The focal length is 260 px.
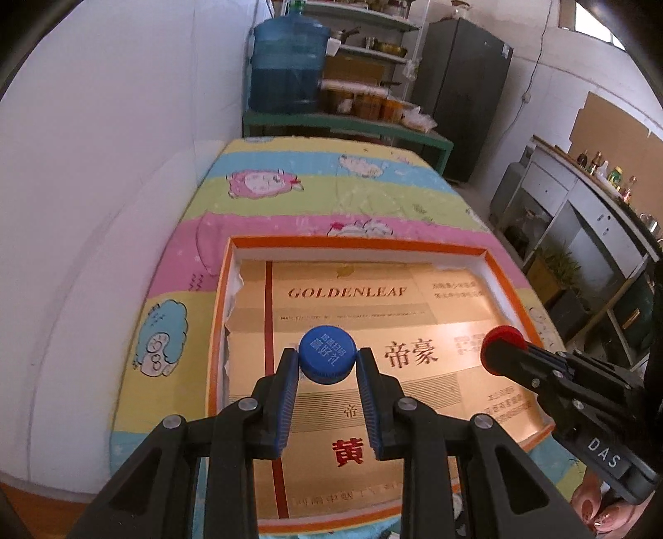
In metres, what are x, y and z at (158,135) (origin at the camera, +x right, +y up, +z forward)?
(-0.191, 0.172, 0.199)

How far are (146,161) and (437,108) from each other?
1984mm

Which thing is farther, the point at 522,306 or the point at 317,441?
the point at 522,306

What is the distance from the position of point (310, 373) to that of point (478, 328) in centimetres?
19.4

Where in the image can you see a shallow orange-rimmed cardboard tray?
[356, 243]

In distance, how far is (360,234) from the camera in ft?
0.99

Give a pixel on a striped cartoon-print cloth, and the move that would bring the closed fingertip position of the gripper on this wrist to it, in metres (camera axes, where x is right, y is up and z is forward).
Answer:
[315,195], offset (-0.018, 0.171, 0.224)

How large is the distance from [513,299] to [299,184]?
0.34 m

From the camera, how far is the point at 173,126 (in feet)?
0.76

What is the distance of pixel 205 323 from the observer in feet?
0.64

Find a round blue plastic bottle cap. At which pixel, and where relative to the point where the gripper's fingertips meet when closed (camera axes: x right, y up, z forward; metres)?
[327, 359], offset (0.000, 0.002, -0.013)

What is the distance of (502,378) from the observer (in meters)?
0.19

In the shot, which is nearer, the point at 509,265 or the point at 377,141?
the point at 509,265

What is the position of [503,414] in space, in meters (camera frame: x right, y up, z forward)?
(0.159, -0.113, 0.170)

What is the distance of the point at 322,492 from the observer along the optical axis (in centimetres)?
12.5

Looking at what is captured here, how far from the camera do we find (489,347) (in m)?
0.13

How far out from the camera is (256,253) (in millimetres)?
237

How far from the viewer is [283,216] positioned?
308 millimetres

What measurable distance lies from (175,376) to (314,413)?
0.11 meters

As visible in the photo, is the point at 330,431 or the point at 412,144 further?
the point at 412,144
